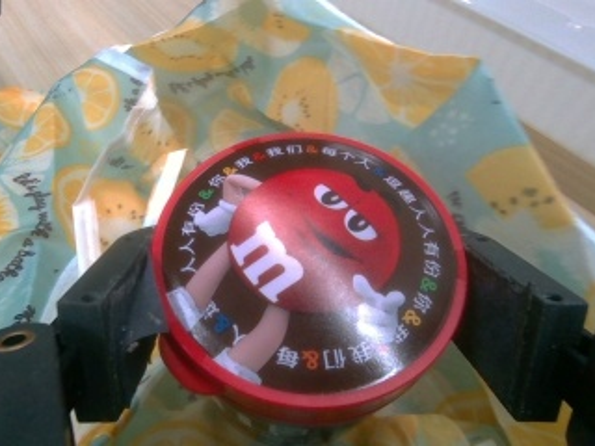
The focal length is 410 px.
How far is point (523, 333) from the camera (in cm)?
6.9
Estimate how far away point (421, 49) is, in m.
0.212
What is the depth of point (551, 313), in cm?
6.5
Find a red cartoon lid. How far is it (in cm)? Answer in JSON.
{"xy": [307, 270], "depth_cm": 7.9}
